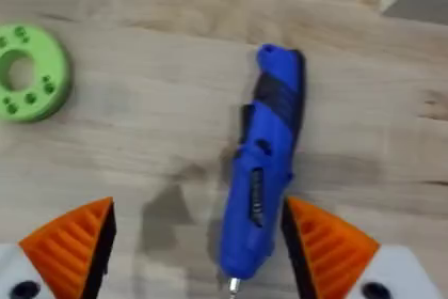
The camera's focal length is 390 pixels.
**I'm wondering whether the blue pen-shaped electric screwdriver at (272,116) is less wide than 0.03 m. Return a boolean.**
False

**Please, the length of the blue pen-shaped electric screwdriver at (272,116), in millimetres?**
199 mm.

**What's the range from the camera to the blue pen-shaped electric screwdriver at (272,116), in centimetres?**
33.0 cm.

